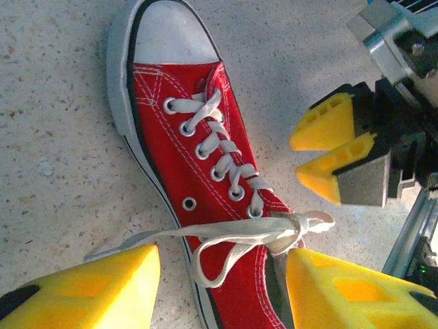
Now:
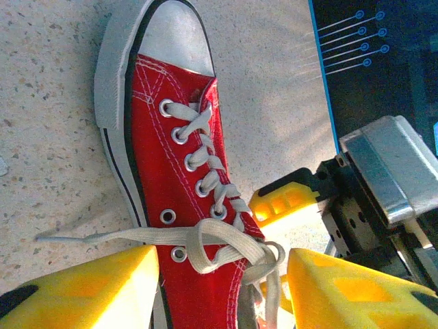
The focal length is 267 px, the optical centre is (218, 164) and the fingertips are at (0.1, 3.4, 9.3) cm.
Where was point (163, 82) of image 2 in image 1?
[162, 83]
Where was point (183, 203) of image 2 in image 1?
[201, 190]
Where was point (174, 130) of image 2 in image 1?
[181, 125]
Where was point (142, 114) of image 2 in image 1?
[149, 116]
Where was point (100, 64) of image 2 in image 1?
[109, 77]
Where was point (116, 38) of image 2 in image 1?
[114, 53]
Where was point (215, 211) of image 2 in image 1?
[232, 192]
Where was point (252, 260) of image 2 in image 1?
[271, 240]
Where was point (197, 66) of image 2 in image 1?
[196, 56]
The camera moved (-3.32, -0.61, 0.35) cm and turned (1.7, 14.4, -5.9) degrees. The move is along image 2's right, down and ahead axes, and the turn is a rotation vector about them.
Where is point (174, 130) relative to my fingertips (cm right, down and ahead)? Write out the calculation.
In image 1: (181, 125)
Lens distortion: small
With the camera's turn undone = (181, 125) rotated by (-1.7, -14.4, 5.9) degrees = (113, 123)
Shift in x = 113 - 174 = -61 px
Pixels from centre = 113 - 218 = -105 px
Depth = (focal length * move right - pixels from centre * move ahead) / shift = (267 * (-3.32) - (-105) * 0.35) / (-61) = (-886.44 - (-36.75)) / (-61) = -849.69 / (-61) = 13.9 cm
Right of the camera = (x - centre x) * depth / focal length = (174 - 218) * 13.9 / 267 = -2.3 cm
Down from the camera = (y - centre y) * depth / focal length = (130 - 164) * 13.9 / 267 = -1.8 cm
Offset = (right, down, depth) - fingertips = (-2.3, -1.8, 13.9) - (0.1, 3.4, 9.3) = (-2.4, -5.2, 4.6) cm
Between the fingers? no
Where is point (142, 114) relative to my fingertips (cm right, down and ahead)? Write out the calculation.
In image 1: (149, 116)
Lens distortion: small
With the camera's turn undone = (149, 116) rotated by (-1.7, -14.4, 5.9) degrees = (77, 109)
Shift in x = 77 - 142 = -65 px
Pixels from centre = 77 - 218 = -141 px
Depth = (focal length * move right - pixels from centre * move ahead) / shift = (267 * (-3.32) - (-141) * 0.35) / (-65) = (-886.44 - (-49.35)) / (-65) = -837.09 / (-65) = 12.9 cm
Right of the camera = (x - centre x) * depth / focal length = (142 - 218) * 12.9 / 267 = -3.7 cm
Down from the camera = (y - centre y) * depth / focal length = (114 - 164) * 12.9 / 267 = -2.4 cm
Offset = (right, down, depth) - fingertips = (-3.7, -2.4, 12.9) - (0.1, 3.4, 9.3) = (-3.8, -5.8, 3.6) cm
Between the fingers? no
